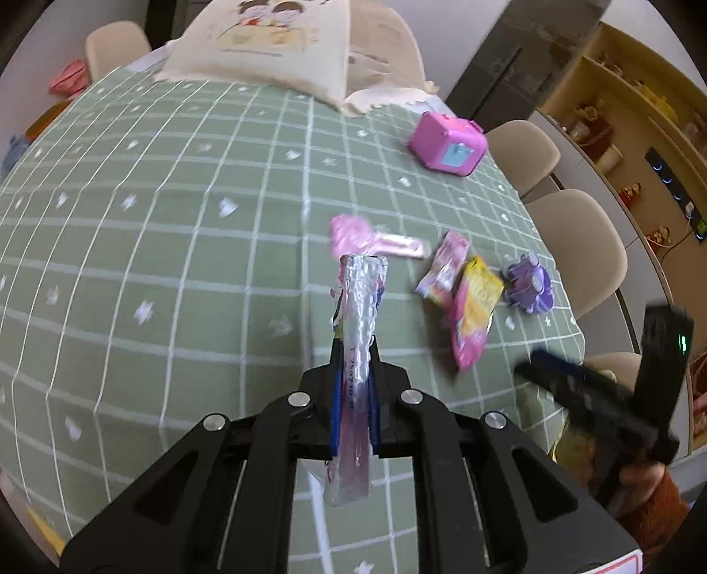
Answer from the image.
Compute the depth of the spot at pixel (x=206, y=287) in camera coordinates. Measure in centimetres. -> Depth: 17 centimetres.
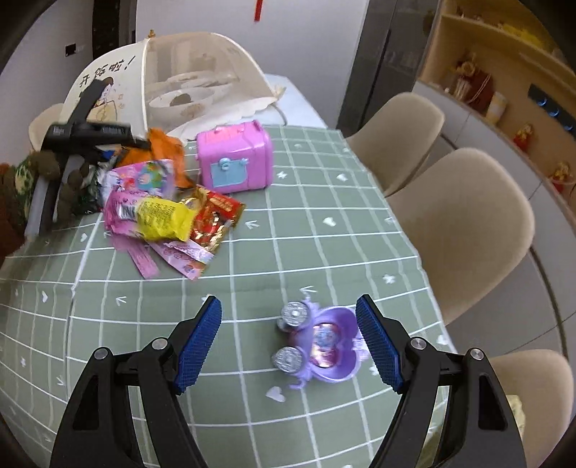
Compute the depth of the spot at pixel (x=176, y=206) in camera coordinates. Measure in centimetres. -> Depth: 21 centimetres.
